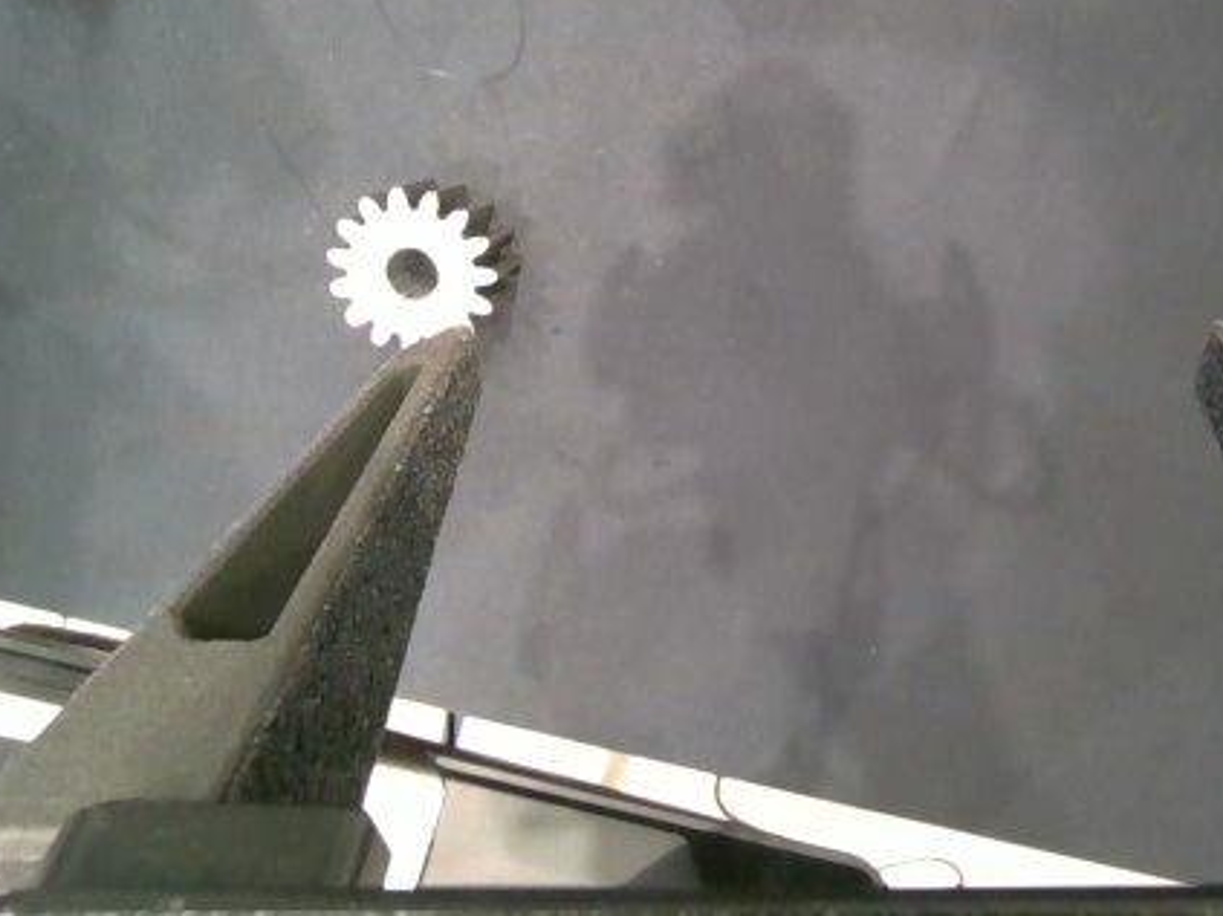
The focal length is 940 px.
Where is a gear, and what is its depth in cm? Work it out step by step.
Position in the image: (414, 278)
Opposite edges: (330, 288), (491, 241)
Size in pixels = √((491 − 330)² + (288 − 241)²) = 168 px
Actual size ≈ 5.1 cm
Depth = focal length × actual size ÷ size in pixels = 940 × 5.1 ÷ 168 = 28.5 cm
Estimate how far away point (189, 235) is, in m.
0.31
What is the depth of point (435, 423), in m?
0.11
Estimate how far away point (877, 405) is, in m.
0.32
